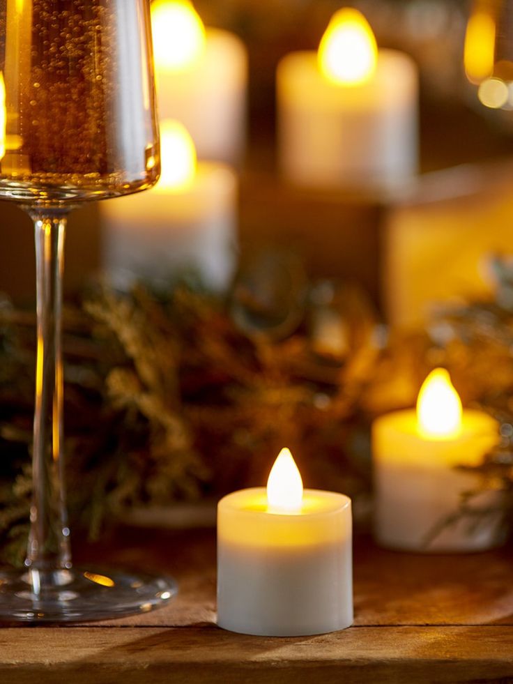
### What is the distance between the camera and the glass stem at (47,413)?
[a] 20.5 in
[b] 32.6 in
[a]

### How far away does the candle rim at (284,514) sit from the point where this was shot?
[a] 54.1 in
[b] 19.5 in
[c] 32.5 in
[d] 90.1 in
[b]

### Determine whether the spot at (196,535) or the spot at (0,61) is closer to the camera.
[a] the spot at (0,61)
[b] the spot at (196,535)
[a]

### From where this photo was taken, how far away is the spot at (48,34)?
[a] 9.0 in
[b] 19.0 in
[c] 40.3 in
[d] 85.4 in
[b]

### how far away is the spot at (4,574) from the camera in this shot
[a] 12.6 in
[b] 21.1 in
[b]

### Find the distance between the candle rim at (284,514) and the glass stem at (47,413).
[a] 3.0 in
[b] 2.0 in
[a]

